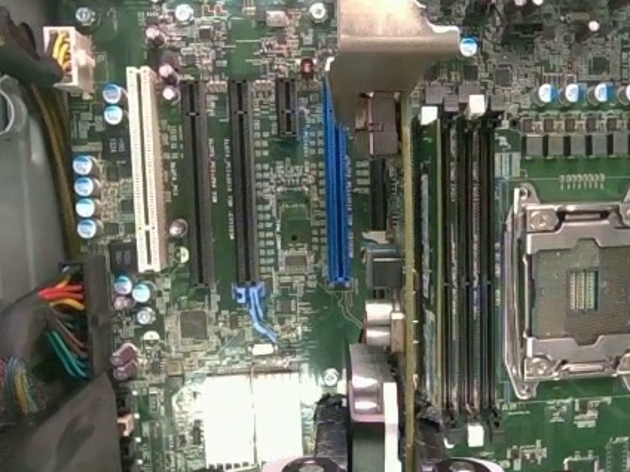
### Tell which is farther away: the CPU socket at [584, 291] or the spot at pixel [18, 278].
The CPU socket at [584, 291]

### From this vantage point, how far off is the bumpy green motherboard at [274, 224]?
26.6 centimetres

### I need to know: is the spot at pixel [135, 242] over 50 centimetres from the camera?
No

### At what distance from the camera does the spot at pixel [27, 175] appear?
23.7 centimetres

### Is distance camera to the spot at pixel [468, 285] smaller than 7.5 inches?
No

